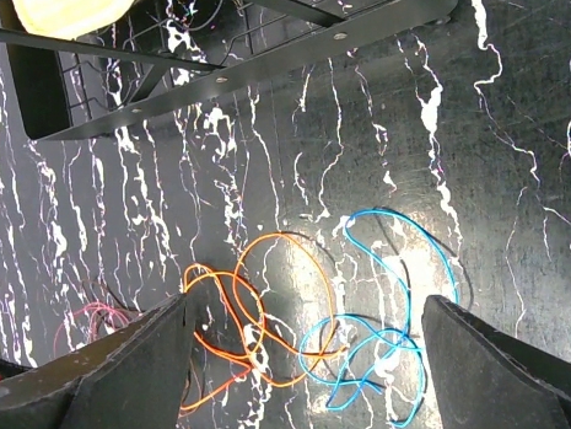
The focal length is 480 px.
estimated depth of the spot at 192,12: 42.2 centimetres
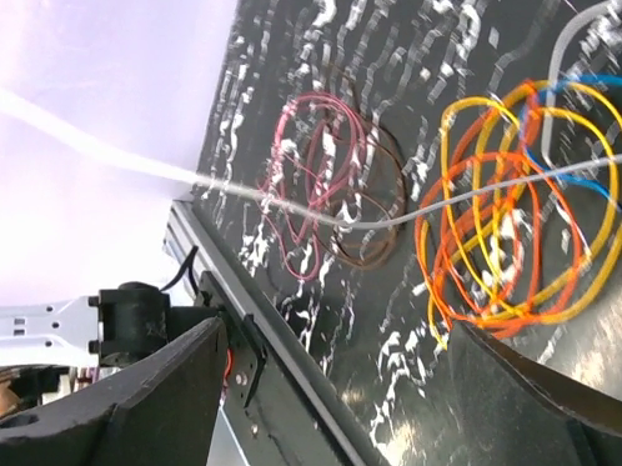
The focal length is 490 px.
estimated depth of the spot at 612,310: 22.6 centimetres
